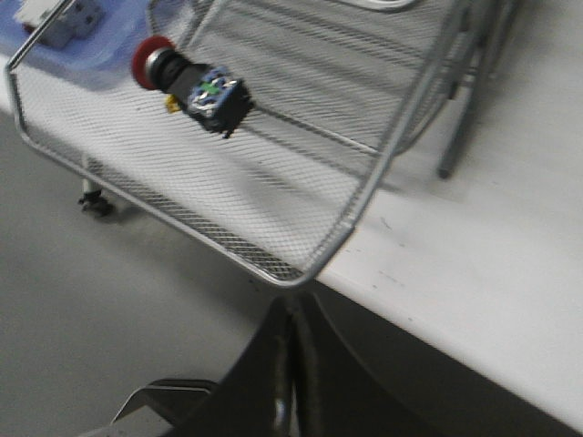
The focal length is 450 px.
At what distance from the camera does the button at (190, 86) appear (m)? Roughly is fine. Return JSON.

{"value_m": 0.28}

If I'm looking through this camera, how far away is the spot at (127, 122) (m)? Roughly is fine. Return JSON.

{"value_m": 0.44}

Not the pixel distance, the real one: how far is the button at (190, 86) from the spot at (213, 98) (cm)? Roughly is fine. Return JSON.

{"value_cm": 2}

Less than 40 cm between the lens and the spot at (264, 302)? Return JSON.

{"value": false}

